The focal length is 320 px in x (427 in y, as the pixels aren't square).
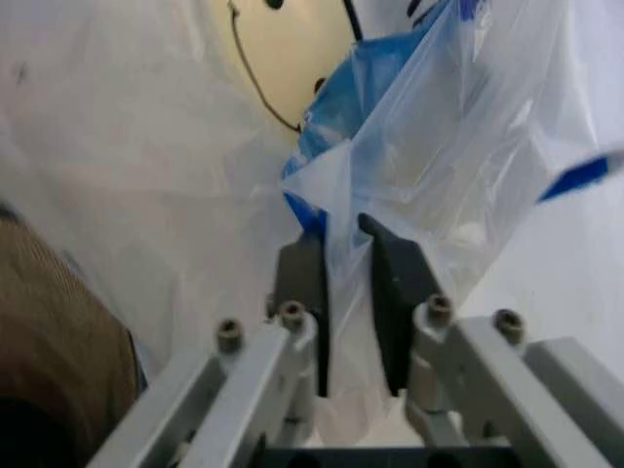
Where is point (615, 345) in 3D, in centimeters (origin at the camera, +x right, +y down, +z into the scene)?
(26.3, 7.0, 26.7)

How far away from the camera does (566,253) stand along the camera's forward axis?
0.884ft

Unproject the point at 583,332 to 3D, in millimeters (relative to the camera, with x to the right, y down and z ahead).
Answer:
(247, 65, 279)

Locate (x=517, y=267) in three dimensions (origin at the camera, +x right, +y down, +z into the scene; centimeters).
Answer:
(19.8, 2.2, 29.6)

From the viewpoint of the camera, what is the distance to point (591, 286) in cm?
26.5

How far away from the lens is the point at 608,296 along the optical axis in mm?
260

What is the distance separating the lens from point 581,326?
0.278 m

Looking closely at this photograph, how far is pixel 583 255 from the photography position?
0.863ft

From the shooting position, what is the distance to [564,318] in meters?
0.284

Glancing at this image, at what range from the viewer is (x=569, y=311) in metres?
0.279

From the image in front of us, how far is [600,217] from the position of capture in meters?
0.251

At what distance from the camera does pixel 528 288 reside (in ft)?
0.962
